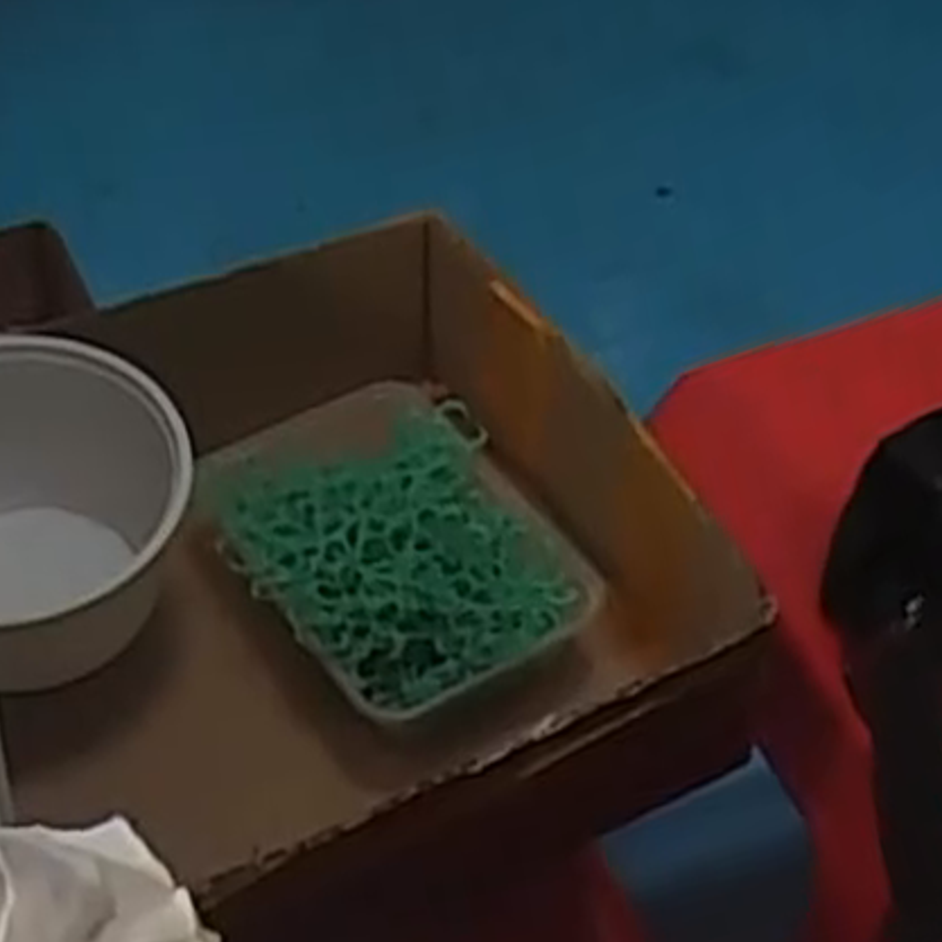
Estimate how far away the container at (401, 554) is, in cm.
68.0
